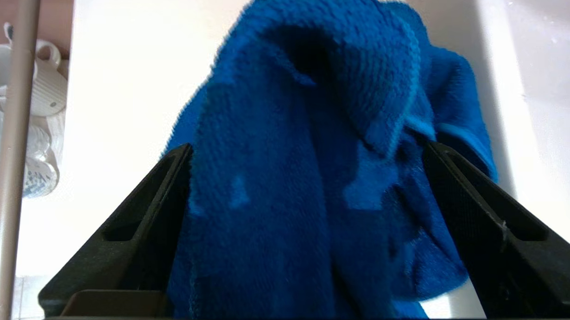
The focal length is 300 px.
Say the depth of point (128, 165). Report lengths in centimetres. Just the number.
16.8

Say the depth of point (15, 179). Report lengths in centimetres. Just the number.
18.2

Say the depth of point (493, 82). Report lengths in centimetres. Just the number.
14.9

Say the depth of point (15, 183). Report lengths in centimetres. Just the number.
18.1

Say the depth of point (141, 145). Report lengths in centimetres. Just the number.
17.1

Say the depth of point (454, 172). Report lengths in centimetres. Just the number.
7.4

